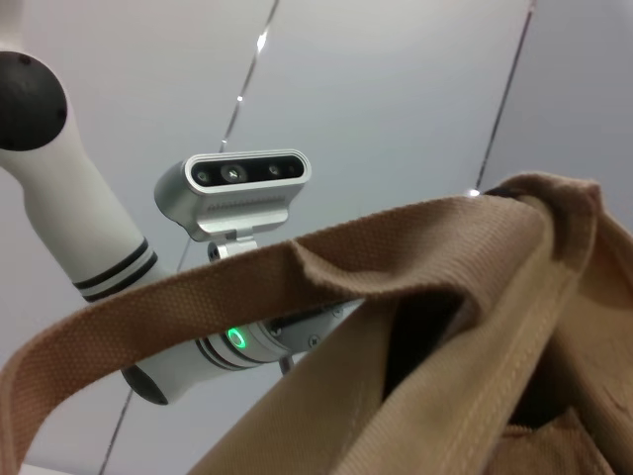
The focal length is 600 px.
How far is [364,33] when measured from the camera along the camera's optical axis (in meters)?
0.85

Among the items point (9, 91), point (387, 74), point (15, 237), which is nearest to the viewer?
point (9, 91)

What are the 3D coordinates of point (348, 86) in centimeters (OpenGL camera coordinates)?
(3.6, 21.5, -84.6)

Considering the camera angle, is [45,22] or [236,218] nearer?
[236,218]

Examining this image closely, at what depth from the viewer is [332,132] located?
0.84 m

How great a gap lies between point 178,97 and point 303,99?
0.17m

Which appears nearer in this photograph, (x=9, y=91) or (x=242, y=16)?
(x=9, y=91)

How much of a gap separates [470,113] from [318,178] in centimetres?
26.5

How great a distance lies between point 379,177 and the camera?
2.837 ft

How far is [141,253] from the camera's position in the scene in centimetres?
40.6

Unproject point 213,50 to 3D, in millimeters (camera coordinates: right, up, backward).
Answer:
(-143, 243, -780)

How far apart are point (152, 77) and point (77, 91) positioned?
9.0 cm

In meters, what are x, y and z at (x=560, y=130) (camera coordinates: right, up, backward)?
(0.319, 0.146, -0.813)

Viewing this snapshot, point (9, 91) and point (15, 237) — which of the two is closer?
point (9, 91)

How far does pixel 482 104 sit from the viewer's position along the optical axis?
0.92 metres

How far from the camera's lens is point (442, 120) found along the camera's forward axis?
35.35 inches

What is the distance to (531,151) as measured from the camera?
84.7cm

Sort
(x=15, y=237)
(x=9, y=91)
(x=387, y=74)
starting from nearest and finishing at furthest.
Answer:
1. (x=9, y=91)
2. (x=15, y=237)
3. (x=387, y=74)

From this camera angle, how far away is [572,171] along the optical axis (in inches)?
30.14

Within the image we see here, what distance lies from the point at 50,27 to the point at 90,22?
4.5 cm

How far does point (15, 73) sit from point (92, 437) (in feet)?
1.73

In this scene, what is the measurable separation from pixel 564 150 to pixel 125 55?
22.53 inches

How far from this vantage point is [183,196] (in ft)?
1.04
